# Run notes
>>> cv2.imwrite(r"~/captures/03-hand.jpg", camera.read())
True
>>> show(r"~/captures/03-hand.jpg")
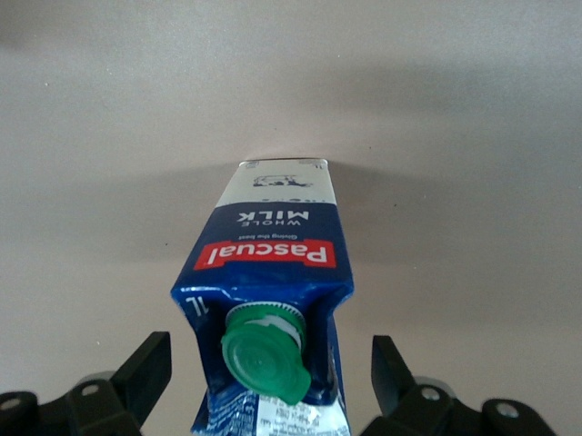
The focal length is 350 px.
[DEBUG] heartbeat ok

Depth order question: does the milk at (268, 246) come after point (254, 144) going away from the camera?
no
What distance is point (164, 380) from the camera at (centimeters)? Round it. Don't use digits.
fifteen centimetres
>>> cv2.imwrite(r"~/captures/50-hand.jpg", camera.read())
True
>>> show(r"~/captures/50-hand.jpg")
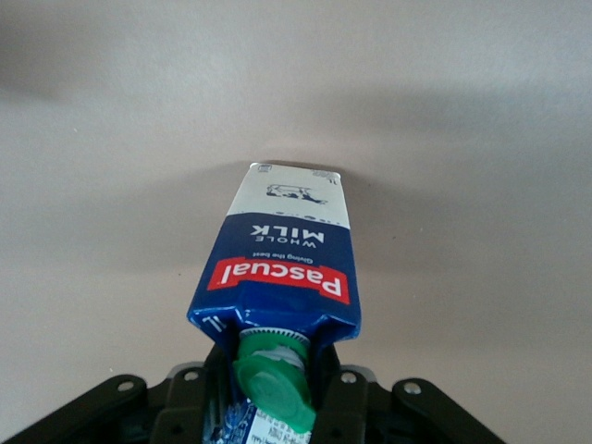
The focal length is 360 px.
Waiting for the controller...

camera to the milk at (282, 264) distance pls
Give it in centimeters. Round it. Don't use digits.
fifteen centimetres
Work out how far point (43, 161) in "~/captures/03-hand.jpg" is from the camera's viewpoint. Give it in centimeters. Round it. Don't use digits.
thirty centimetres
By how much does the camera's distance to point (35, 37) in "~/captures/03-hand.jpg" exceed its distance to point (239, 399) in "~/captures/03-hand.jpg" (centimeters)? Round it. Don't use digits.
thirteen centimetres
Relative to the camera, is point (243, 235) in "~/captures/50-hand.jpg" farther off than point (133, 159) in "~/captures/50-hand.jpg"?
no
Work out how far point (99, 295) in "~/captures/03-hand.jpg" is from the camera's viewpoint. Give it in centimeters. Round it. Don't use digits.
thirty-six centimetres
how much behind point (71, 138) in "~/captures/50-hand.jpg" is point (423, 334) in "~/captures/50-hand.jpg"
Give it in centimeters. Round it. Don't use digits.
seven centimetres
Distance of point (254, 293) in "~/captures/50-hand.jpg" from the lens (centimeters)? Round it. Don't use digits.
thirteen centimetres
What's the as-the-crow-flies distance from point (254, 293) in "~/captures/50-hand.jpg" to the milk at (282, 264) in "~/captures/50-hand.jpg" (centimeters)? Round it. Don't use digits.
two centimetres
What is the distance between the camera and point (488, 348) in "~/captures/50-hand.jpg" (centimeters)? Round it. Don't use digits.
thirty-nine centimetres
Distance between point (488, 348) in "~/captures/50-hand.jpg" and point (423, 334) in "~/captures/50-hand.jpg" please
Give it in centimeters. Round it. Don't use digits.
eight centimetres
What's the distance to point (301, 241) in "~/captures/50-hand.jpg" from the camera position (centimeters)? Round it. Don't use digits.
seventeen centimetres
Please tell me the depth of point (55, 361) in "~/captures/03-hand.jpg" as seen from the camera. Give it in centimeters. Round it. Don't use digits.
forty centimetres
